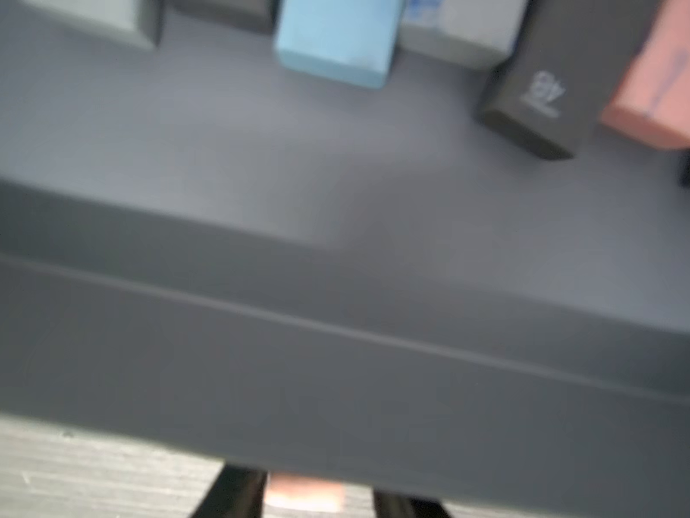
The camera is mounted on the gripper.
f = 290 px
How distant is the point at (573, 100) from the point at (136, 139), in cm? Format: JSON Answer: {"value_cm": 10.7}
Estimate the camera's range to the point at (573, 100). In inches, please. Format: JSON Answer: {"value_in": 2.8}
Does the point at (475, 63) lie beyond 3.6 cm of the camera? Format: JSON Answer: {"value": true}
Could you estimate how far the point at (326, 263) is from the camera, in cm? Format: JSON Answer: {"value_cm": 8.4}
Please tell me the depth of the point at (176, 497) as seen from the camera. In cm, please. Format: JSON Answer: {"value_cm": 9.7}
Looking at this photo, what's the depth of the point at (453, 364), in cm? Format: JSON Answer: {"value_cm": 9.0}
